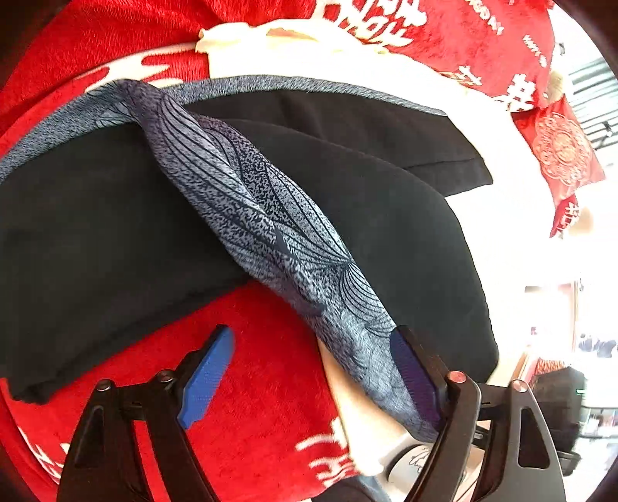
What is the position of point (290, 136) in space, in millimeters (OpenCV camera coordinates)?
(-12, -73, 126)

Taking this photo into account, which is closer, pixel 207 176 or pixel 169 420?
pixel 169 420

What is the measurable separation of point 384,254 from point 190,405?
0.122 meters

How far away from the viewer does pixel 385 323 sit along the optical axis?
0.122 meters

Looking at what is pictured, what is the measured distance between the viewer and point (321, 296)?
0.353ft

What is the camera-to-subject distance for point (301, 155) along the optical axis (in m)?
0.125

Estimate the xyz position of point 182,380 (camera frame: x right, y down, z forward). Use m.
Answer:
(-0.041, 0.038, 0.061)

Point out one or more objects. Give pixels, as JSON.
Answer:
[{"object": "white cloth", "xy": [348, 62]}, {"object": "red blanket", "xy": [251, 386]}]

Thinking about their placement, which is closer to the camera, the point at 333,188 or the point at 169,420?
the point at 169,420

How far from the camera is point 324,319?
0.360 feet

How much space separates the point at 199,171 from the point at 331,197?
0.226ft

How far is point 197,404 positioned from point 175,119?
12.5 centimetres

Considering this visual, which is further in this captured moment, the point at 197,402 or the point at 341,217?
the point at 341,217

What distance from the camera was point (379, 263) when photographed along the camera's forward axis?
13.3 centimetres

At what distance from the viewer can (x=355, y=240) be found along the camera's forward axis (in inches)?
5.02

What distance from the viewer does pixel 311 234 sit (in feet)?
0.351

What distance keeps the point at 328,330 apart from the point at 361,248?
0.048 meters

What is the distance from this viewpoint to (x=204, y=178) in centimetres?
9.1
